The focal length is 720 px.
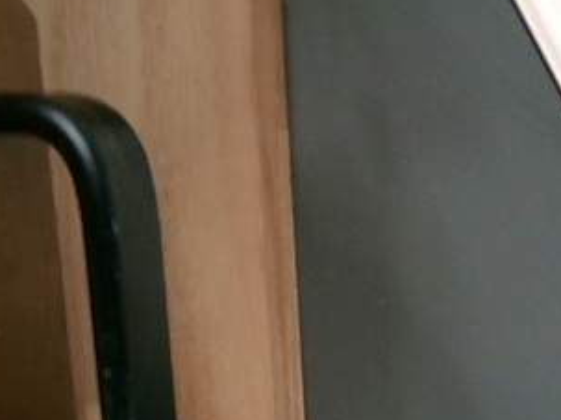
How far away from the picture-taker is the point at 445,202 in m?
0.38

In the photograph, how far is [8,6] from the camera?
15.7 cm

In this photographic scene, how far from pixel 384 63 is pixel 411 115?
32 mm

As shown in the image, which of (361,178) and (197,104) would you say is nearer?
(197,104)

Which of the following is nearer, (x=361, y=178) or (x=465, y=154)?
(x=465, y=154)

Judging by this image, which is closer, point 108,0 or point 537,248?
point 108,0

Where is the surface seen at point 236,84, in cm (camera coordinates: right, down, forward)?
(-1.3, -3.9, 22.5)

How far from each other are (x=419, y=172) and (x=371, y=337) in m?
0.10

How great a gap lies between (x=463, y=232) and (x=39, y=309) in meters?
0.26

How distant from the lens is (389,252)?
39.8cm

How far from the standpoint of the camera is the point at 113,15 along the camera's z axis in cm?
18.3

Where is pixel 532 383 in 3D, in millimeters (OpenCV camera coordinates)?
(136, 95, 370)

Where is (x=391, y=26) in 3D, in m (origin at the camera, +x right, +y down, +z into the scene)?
(0.059, -0.098, 0.375)

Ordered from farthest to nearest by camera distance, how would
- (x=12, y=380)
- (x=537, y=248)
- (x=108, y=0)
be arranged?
(x=537, y=248) → (x=108, y=0) → (x=12, y=380)

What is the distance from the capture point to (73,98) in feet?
0.44

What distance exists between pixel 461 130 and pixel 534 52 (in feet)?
0.18

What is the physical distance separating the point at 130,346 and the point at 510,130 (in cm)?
27.8

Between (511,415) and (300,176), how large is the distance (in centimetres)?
18.0

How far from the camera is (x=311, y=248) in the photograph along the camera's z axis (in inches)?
16.60

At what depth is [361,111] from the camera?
15.43 inches

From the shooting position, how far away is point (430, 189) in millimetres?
380

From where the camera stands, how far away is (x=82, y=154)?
126 millimetres

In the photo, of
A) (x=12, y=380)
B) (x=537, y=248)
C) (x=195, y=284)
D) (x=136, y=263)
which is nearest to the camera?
(x=136, y=263)
